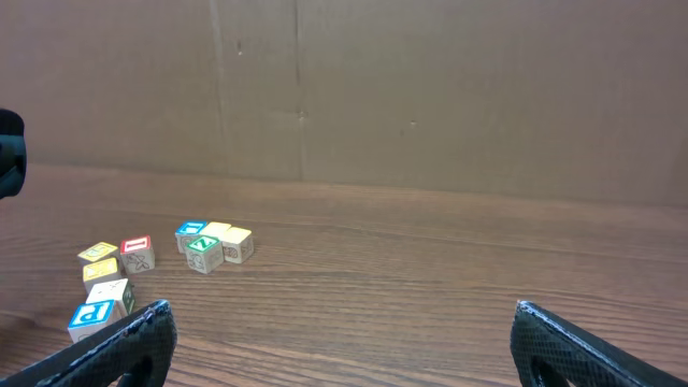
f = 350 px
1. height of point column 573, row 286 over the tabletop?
About 0 millimeters
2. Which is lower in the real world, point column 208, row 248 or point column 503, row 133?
Point column 208, row 248
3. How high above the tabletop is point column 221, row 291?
About 0 millimeters
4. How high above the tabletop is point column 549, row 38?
About 247 millimeters
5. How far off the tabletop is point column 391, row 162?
About 47 millimeters
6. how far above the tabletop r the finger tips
About 189 millimeters
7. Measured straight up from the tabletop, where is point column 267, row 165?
About 27 millimeters
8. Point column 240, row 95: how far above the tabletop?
About 153 millimeters
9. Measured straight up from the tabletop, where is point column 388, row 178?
About 17 millimeters
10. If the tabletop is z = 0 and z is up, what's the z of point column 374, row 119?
About 120 millimeters
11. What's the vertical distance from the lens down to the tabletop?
About 261 millimeters
